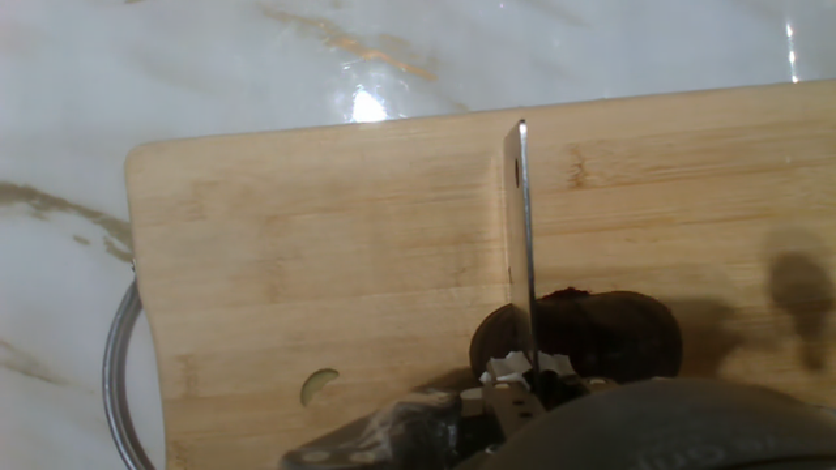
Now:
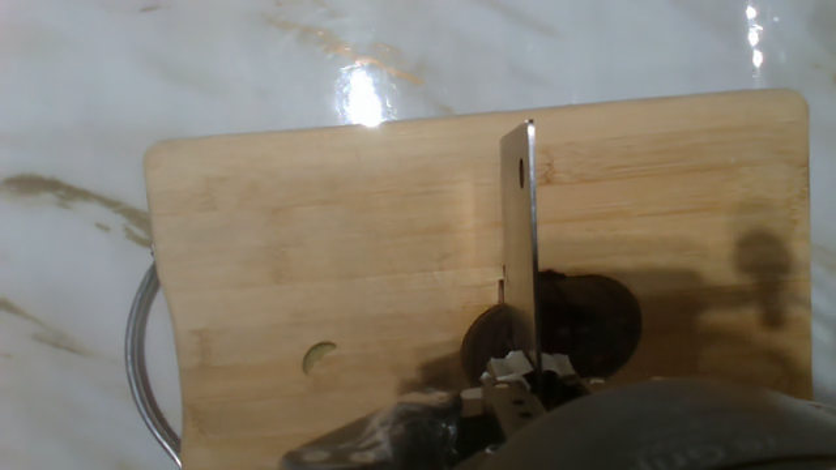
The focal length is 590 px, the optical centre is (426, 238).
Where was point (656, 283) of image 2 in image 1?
[704, 301]
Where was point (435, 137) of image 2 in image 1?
[450, 136]
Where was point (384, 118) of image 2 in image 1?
[392, 116]
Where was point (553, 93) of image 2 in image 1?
[581, 88]
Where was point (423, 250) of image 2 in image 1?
[437, 263]
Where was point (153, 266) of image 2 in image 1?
[134, 283]
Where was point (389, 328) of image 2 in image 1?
[399, 352]
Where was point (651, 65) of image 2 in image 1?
[691, 56]
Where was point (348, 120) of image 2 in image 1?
[352, 119]
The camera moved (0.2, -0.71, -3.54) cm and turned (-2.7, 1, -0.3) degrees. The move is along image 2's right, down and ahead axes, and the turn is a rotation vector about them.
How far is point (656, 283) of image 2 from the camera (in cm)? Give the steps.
Match in image 1: (704, 301)
Lens distortion: small
Corrected for the turn = (704, 301) rotated by (2.7, -1, 0.3) degrees = (690, 274)
Shift in x = 690 - 656 = 34 px
Pixels from centre = 690 - 426 = 264 px
Depth = (focal length * move right - pixels from centre * move ahead) / shift = (590 * 0.2 - 264 * (-3.54)) / 34 = (118 - (-934.56)) / 34 = 1052.56 / 34 = 31.0 cm
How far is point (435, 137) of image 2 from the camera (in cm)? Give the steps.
Match in image 1: (450, 136)
Lens distortion: small
Corrected for the turn = (450, 136) rotated by (2.7, -1, 0.3) degrees = (440, 107)
Shift in y = 107 - 137 = -30 px
Pixels from centre = 107 - 238 = -131 px
Depth = (focal length * move down - pixels from centre * move ahead) / shift = (590 * (-0.71) - (-131) * (-3.54)) / (-30) = (-418.9 - 463.74) / (-30) = -882.64 / (-30) = 29.4 cm
